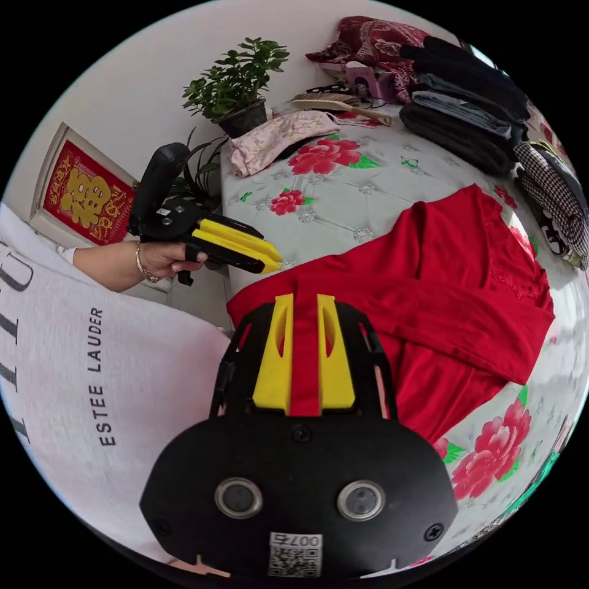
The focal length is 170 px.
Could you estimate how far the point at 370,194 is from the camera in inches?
12.03

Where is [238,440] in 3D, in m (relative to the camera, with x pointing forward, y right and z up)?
(0.041, -0.017, -0.044)

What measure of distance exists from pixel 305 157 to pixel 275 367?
22.57 inches

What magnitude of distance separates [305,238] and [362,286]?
14.7 cm

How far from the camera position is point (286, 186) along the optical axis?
1.297ft

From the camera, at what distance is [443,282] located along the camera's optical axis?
0.21 m

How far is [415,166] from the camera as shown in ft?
0.95

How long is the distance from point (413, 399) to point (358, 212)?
336 millimetres

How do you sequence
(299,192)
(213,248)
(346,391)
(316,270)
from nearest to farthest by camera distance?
1. (346,391)
2. (213,248)
3. (316,270)
4. (299,192)

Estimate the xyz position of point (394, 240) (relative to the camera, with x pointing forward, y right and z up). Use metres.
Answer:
(0.252, 0.169, 0.098)

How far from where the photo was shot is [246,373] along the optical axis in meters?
0.07

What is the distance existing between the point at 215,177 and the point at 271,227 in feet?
3.42

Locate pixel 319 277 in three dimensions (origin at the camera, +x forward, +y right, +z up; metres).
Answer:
(0.275, 0.041, 0.035)

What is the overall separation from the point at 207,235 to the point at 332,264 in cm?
19.4

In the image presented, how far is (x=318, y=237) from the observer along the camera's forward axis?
0.31 meters

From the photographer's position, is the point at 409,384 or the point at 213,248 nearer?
the point at 213,248

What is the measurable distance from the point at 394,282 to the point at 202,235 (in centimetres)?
26.2

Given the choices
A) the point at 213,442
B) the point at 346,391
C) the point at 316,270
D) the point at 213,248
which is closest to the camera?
the point at 213,442

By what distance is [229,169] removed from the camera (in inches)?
21.47

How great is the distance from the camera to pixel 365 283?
0.25 m

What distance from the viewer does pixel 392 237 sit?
10.02 inches

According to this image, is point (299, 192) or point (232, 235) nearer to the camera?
point (232, 235)
